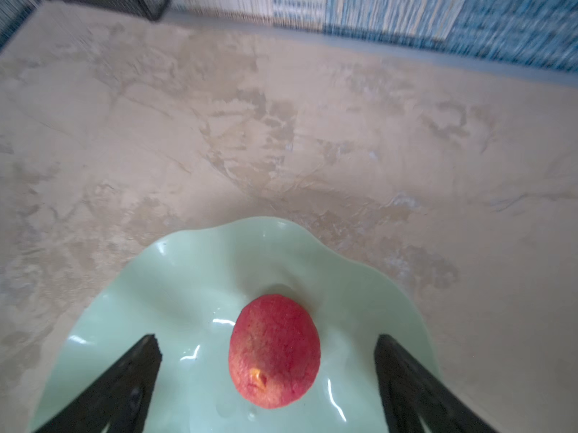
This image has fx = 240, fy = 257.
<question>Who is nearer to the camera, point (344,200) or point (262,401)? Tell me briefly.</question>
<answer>Point (262,401), it seems.</answer>
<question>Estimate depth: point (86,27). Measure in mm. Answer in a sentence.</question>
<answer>The camera is 326 millimeters from point (86,27).</answer>
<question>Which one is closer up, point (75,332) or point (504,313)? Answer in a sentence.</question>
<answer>Point (75,332) is closest.</answer>
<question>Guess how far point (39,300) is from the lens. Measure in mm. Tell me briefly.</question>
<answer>Depth: 209 millimeters.</answer>
